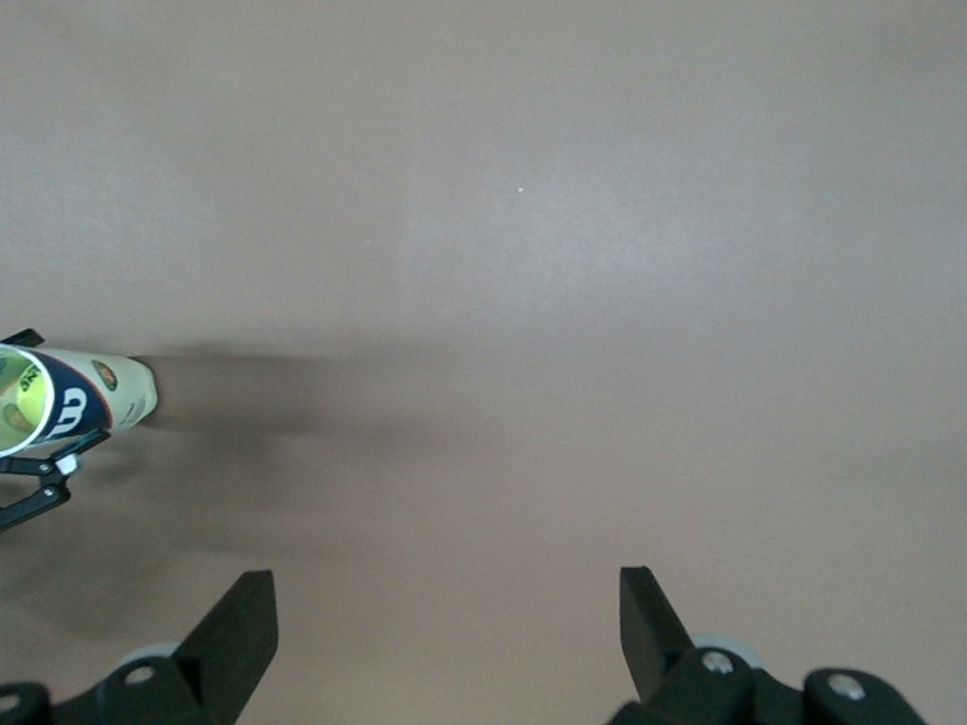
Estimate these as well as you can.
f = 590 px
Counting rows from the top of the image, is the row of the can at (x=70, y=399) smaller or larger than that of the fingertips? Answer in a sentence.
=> The row number is smaller for the can at (x=70, y=399).
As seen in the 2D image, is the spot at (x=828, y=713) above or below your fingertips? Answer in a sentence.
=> The spot at (x=828, y=713) appears below the fingertips in the 2D image.
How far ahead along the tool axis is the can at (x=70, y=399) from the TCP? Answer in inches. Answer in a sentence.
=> The can at (x=70, y=399) lies ahead of the gripper tips, along the gripper axis, by 10.0 inches.
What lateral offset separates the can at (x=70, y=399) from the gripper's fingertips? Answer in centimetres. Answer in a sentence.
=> The left/right gap between the gripper fingers and the can at (x=70, y=399) measures 28.3 centimetres to the left.
